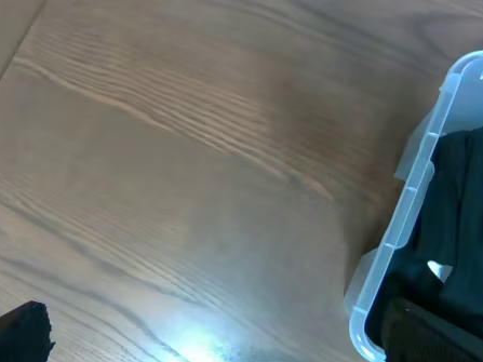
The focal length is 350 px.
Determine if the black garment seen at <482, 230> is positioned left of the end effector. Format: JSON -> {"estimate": false}
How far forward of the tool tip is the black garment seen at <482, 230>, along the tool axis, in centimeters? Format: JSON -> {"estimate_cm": 22.0}
